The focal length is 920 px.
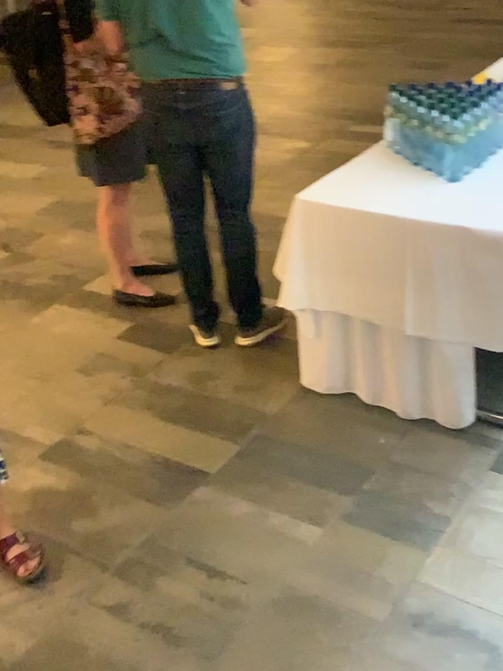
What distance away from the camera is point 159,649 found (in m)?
2.33

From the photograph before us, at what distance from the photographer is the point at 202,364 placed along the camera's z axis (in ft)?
11.5

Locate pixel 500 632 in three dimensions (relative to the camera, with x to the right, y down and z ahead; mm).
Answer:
(613, 731, 2236)

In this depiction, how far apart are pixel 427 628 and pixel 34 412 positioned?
5.50 feet

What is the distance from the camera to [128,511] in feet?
9.24

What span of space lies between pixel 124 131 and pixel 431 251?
1.30 metres

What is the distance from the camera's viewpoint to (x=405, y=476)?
2.79m

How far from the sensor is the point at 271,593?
2449mm

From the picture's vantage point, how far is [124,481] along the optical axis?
2.94 m

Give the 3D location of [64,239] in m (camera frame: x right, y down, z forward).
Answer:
(-0.93, -0.48, 4.66)

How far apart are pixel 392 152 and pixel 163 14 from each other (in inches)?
33.7

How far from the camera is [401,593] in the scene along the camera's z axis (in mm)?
2391

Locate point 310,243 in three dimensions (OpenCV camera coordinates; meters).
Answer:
(0.19, -0.29, 2.87)

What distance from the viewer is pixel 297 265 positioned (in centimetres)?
292

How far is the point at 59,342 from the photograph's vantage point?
12.3 feet

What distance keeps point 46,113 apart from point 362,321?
1.43 meters
